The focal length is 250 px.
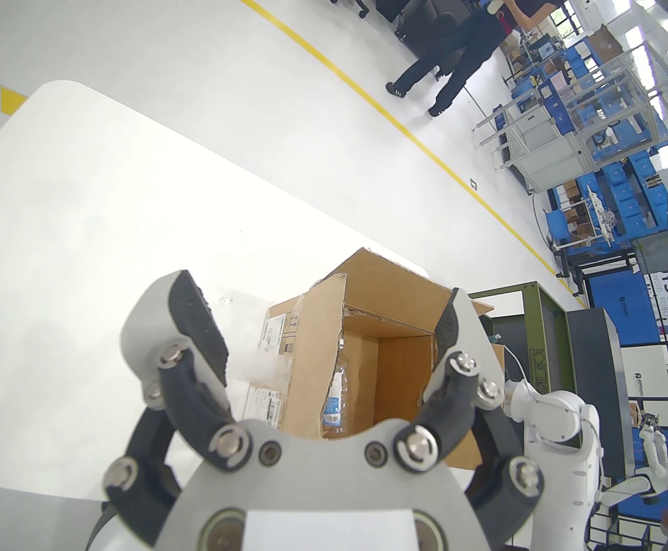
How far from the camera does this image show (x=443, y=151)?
2469 millimetres

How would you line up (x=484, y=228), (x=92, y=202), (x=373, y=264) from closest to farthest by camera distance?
1. (x=373, y=264)
2. (x=92, y=202)
3. (x=484, y=228)

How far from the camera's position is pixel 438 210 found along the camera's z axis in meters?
2.137

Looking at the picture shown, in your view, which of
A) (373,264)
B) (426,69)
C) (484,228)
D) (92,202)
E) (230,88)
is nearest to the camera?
(373,264)

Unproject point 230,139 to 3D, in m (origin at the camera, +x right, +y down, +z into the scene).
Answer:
(-0.464, -0.686, 1.197)

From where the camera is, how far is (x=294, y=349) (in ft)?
1.078

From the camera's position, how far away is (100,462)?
30.8 cm

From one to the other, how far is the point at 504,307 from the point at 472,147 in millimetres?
1947

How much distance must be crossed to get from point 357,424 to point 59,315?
1.813ft

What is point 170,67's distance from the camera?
43.18 inches

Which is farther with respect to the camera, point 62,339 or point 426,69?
point 426,69

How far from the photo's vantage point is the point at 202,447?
6.1cm

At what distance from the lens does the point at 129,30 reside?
40.05 inches

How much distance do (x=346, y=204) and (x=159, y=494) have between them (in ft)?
5.186

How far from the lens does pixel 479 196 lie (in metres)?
2.703

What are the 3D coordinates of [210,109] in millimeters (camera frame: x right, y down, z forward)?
(-556, -818, 1166)

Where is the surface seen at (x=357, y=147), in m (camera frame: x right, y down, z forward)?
(0.232, -0.919, 1.731)

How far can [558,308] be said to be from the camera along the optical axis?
1.010 meters

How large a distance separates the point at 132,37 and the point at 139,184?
126.0 cm

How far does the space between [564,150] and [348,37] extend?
301.2 cm

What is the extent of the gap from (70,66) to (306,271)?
1.322 m

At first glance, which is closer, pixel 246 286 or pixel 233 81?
pixel 246 286

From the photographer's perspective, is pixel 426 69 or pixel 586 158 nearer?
pixel 426 69
